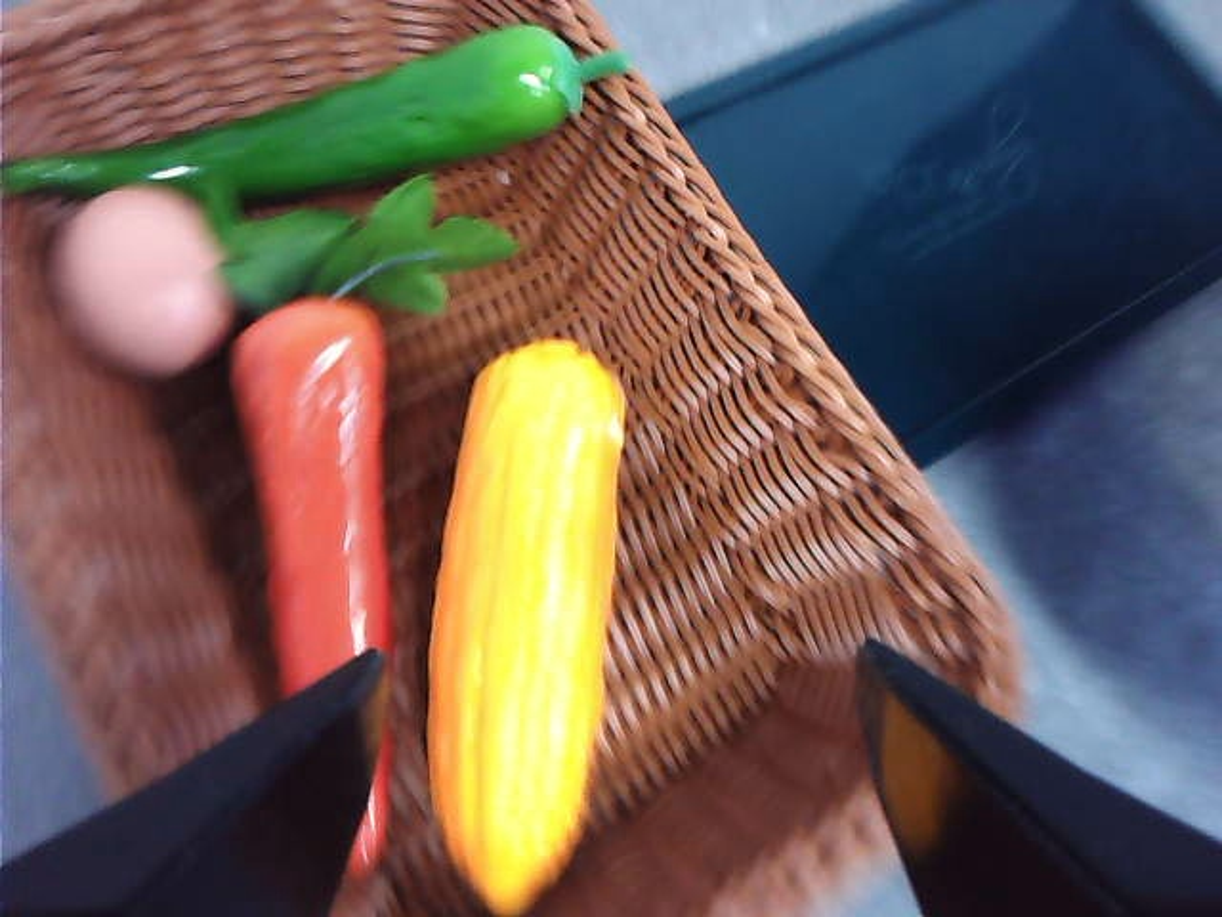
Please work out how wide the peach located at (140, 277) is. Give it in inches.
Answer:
1.8
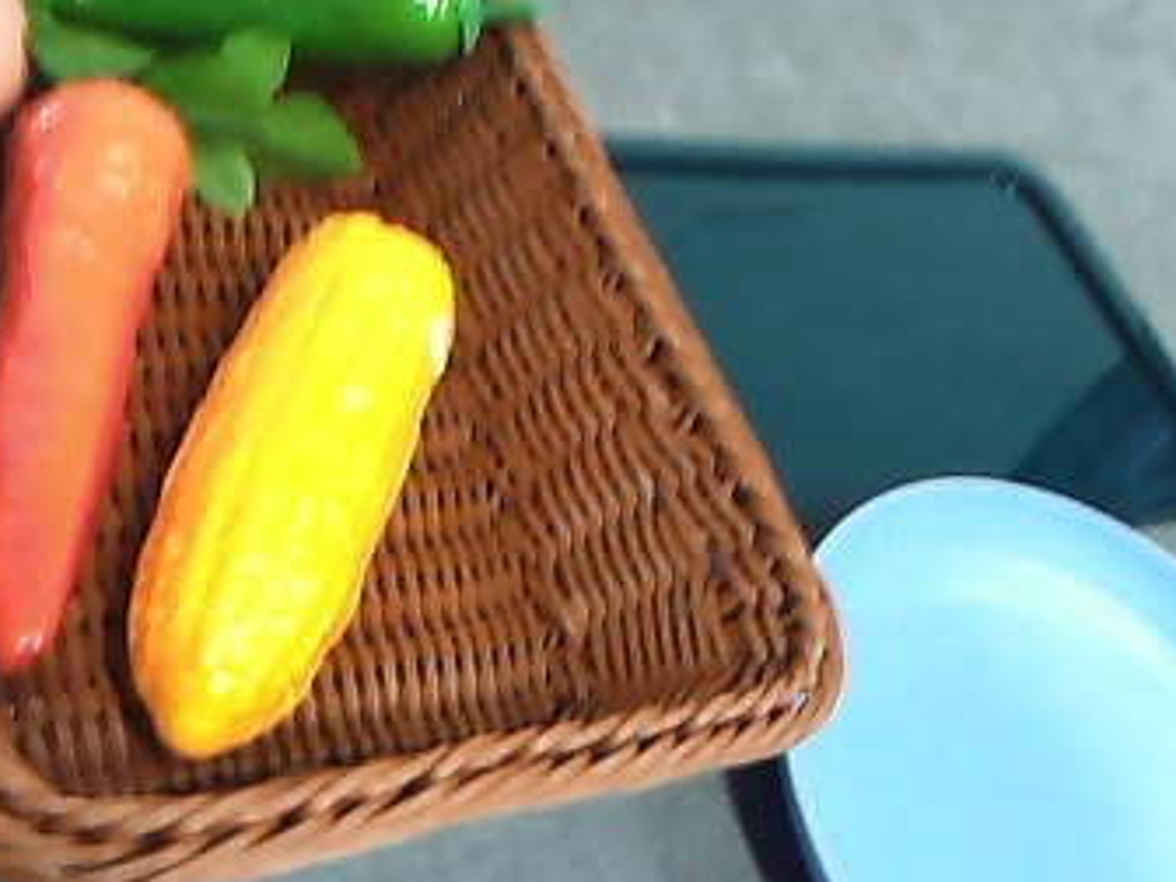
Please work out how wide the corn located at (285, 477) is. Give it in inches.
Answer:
1.8
